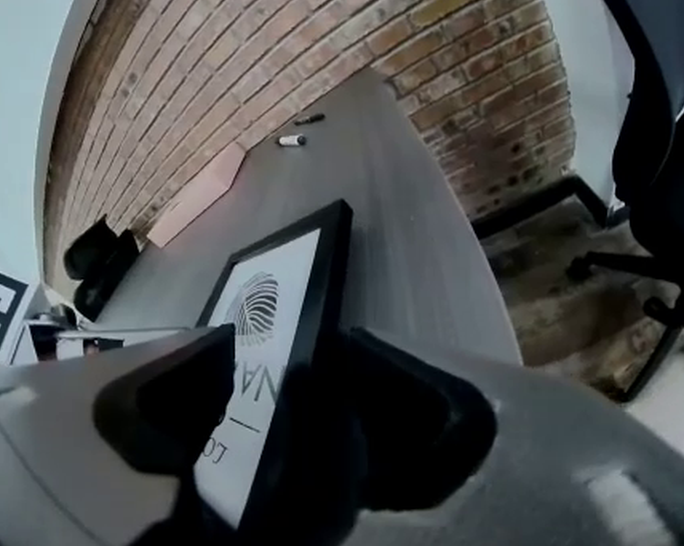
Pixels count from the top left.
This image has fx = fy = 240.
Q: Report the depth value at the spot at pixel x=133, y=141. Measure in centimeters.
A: 56.0 centimetres
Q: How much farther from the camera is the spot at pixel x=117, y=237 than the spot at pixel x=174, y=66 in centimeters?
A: 43.0 centimetres
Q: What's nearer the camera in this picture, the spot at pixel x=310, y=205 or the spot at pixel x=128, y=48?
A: The spot at pixel x=310, y=205
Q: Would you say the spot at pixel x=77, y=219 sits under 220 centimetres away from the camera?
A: Yes
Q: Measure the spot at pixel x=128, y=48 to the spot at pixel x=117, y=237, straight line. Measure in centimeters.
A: 83.5 centimetres
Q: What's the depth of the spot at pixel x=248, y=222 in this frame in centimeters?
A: 30.5 centimetres
